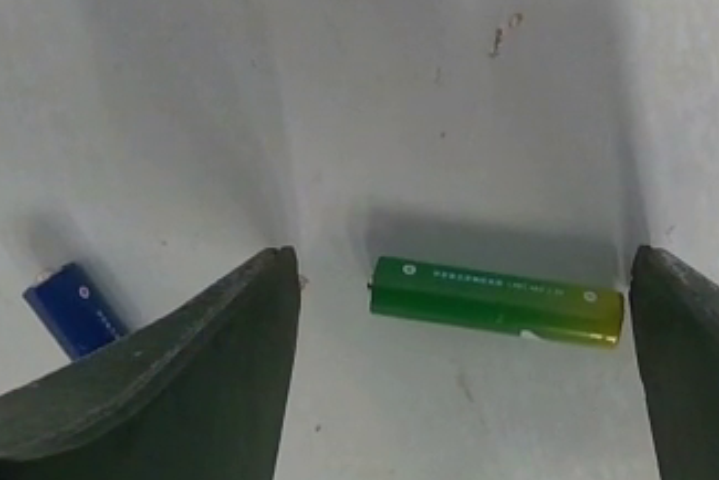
### To line the green battery near (x=447, y=295) up vertically with the dark blue battery near (x=74, y=310) in the picture, must the green battery near (x=447, y=295) slide to the left?
yes

### If motion from the dark blue battery near (x=74, y=310)'s position to the green battery near (x=447, y=295)'s position continued one more equal step, would it end up to the right or left of the green battery near (x=447, y=295)?
right

